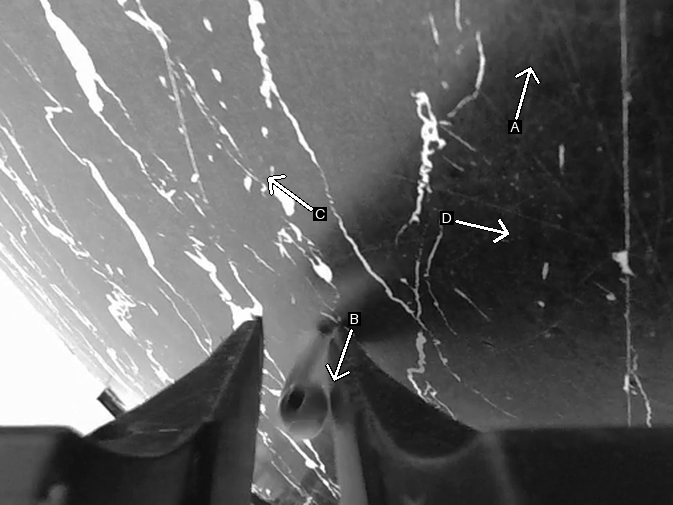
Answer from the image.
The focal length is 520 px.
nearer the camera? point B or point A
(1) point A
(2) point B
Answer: 1
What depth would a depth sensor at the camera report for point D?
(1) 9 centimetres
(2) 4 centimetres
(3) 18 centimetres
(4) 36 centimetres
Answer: 1
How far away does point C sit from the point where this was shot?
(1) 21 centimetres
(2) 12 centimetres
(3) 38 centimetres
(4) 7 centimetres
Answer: 2
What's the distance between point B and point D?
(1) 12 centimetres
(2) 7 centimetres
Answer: 2
